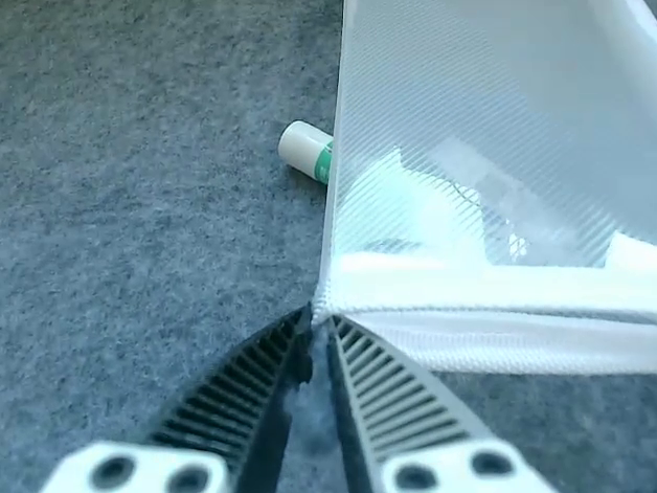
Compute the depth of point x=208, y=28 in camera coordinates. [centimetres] 29.3
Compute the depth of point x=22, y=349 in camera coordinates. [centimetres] 20.7
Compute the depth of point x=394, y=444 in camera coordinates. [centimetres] 8.4
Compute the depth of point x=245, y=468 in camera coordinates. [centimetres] 8.2
